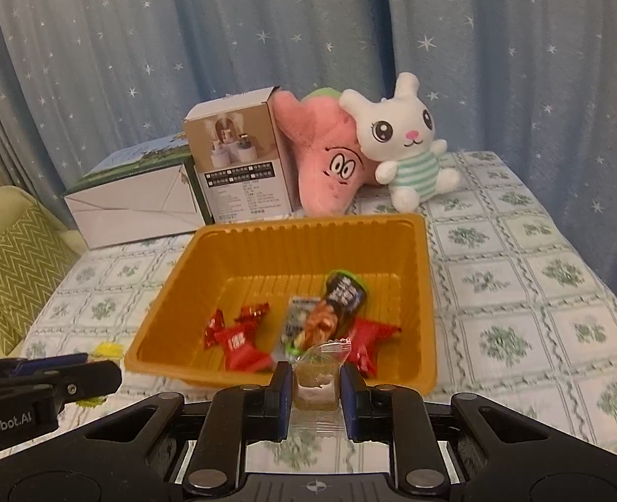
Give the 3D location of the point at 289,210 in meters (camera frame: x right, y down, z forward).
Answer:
(-0.030, -0.063, 0.572)

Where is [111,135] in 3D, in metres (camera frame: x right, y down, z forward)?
(-0.588, -0.355, 0.965)

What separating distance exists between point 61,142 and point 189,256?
1048 mm

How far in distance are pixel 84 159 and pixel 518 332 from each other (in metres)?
1.308

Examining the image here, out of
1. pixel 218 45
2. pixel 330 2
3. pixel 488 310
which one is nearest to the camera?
pixel 488 310

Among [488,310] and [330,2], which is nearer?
[488,310]

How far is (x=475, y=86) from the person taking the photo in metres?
0.579

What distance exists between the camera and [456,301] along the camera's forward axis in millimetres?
363

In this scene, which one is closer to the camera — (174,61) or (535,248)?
(535,248)

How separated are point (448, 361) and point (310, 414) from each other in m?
0.238

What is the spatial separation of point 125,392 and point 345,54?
62.0 cm

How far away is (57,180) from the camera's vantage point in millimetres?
1175

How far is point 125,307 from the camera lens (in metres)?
0.461

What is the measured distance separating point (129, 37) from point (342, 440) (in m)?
0.947

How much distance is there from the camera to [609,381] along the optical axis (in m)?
0.240

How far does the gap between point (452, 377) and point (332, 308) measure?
0.126 metres

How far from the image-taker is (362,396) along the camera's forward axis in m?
0.094

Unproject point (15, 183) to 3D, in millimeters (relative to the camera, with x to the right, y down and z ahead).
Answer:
(-1233, -315, 1188)

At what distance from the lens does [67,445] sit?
55 mm

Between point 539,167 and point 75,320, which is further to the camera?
point 539,167

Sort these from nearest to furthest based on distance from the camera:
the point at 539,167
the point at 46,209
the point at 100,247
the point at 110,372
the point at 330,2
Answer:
1. the point at 110,372
2. the point at 330,2
3. the point at 100,247
4. the point at 539,167
5. the point at 46,209

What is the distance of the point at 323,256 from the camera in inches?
16.56

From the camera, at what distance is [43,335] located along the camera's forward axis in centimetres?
44.9
